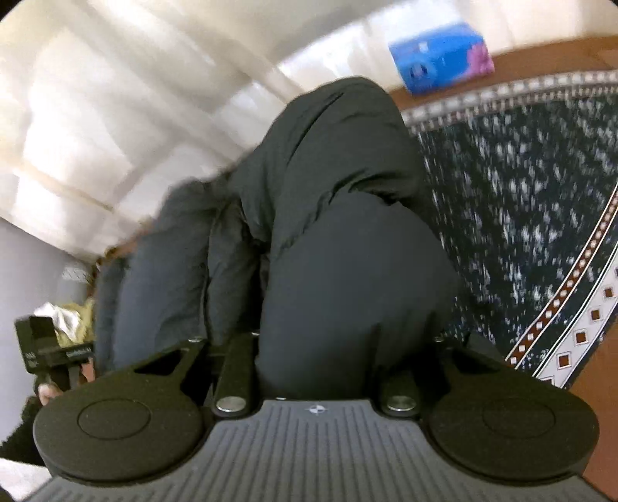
1. Between the blue tissue pack located at (440, 66) and the patterned cloth located at (541, 201), which is further from where the shot was taken? Format: JSON
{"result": "blue tissue pack"}
2. what depth is point (355, 420) at
Use metres. Format: JSON
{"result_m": 0.052}
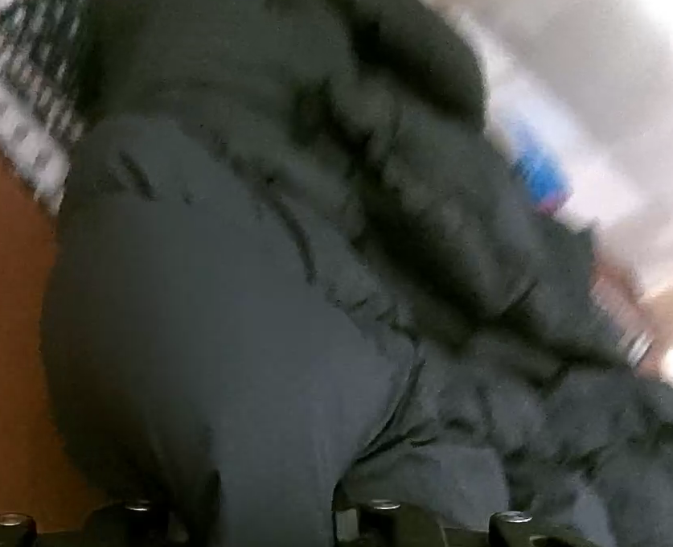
3. Between point (11, 236) and point (36, 478), which is further from where the shot was taken? Format: JSON
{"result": "point (11, 236)"}
4. what depth is point (501, 7) at
Use metres. Format: JSON
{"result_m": 0.618}
